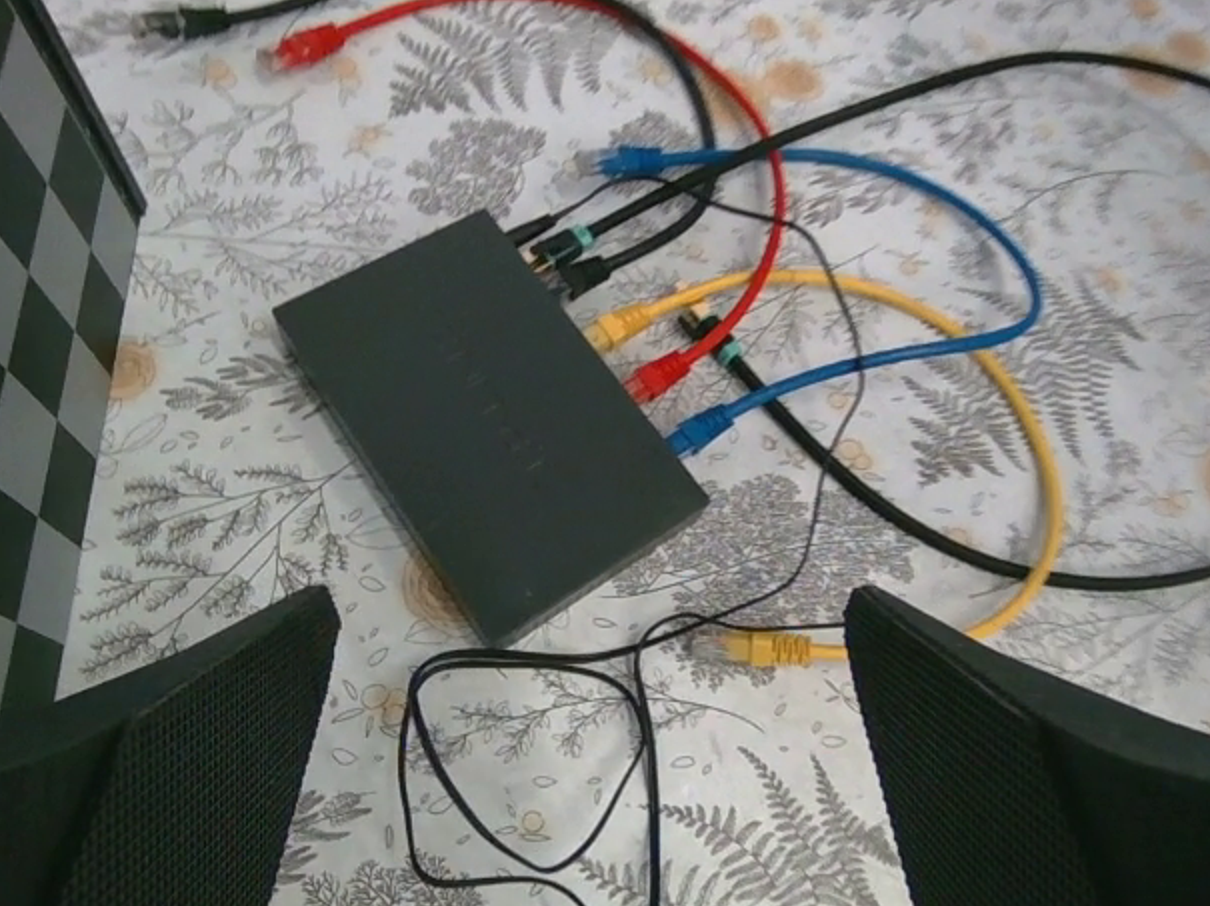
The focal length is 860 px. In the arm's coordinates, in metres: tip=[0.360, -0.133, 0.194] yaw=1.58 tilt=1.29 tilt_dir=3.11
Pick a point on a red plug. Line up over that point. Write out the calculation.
Red plug: pixel (663, 373)
Spot straight below the gripper: (530, 734)
Offset right in the picture: about 0.047 m
Offset up in the picture: about 0.143 m
Picture right, in the arm's axes = (cos(yaw), sin(yaw)) = (cos(1.58), sin(1.58)) = (-0.009, 1.000)
Picture up, in the arm's axes = (-sin(yaw), cos(yaw)) = (-1.000, -0.009)
Move = offset right * picture right + offset up * picture up = 0.047 * (-0.009, 1.000) + 0.143 * (-1.000, -0.009) = (-0.143, 0.046) m
Goal = tip + move = (0.360, -0.133) + (-0.143, 0.046) = (0.217, -0.087) m
Distance to move = sqrt((-0.143)^2 + 0.046^2) = 0.150 m
Lined up already (within 0.02 m)? 0.150 >= 0.02, so no
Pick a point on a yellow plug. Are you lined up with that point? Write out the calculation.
Yellow plug: pixel (763, 649)
Spot straight below the gripper: (530, 734)
Offset right in the picture: about 0.084 m
Offset up in the picture: about 0.030 m
Picture right, in the arm's axes = (cos(yaw), sin(yaw)) = (cos(1.58), sin(1.58)) = (-0.009, 1.000)
Picture up, in the arm's axes = (-sin(yaw), cos(yaw)) = (-1.000, -0.009)
Move = offset right * picture right + offset up * picture up = 0.084 * (-0.009, 1.000) + 0.030 * (-1.000, -0.009) = (-0.031, 0.084) m
Goal = tip + move = (0.360, -0.133) + (-0.031, 0.084) = (0.329, -0.049) m
Distance to move = sqrt((-0.031)^2 + 0.084^2) = 0.090 m
Lined up (within 0.02 m)? 0.090 >= 0.02, so no
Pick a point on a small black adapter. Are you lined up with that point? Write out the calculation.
Small black adapter: pixel (529, 473)
Spot straight below the gripper: (530, 734)
Offset right in the picture: about -0.006 m
Offset up in the picture: about 0.092 m
Picture right, in the arm's axes = (cos(yaw), sin(yaw)) = (cos(1.58), sin(1.58)) = (-0.009, 1.000)
Picture up, in the arm's axes = (-sin(yaw), cos(yaw)) = (-1.000, -0.009)
Move = offset right * picture right + offset up * picture up = -0.006 * (-0.009, 1.000) + 0.092 * (-1.000, -0.009) = (-0.092, -0.007) m
Goal = tip + move = (0.360, -0.133) + (-0.092, -0.007) = (0.268, -0.140) m
Distance to move = sqrt((-0.092)^2 + (-0.007)^2) = 0.092 m
Lined up (within 0.02 m)? 0.092 >= 0.02, so no
